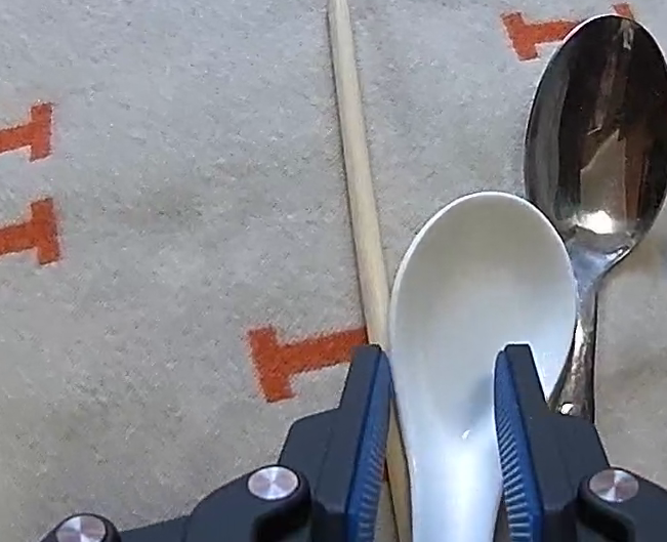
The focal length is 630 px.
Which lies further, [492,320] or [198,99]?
[198,99]

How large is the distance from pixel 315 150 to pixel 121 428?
0.080m

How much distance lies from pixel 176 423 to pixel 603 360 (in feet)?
0.325

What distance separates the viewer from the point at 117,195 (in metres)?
0.148

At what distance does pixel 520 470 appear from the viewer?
0.087m

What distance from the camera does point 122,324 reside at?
140 millimetres

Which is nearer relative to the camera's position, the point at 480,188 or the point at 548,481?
the point at 548,481

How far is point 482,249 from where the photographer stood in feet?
0.437

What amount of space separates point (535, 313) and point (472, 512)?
1.81 inches

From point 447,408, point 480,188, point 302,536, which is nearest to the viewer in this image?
point 302,536

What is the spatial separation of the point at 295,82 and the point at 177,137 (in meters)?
0.033

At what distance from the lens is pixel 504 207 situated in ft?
0.440

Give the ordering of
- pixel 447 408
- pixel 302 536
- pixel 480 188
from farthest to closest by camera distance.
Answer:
pixel 480 188 → pixel 447 408 → pixel 302 536

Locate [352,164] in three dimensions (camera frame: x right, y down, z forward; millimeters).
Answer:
(5, -26, 150)

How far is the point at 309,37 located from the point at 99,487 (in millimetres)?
124

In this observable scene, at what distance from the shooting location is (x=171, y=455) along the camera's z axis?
0.133 metres

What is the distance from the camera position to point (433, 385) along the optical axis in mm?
128

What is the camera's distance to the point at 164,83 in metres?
0.156

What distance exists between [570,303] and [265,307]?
6.9 centimetres

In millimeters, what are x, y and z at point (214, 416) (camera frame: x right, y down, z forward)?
(-27, 32, 135)

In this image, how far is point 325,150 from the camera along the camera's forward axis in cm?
15.2

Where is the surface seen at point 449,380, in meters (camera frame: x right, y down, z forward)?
(0.024, 0.023, 0.129)

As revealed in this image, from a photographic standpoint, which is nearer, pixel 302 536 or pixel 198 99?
pixel 302 536
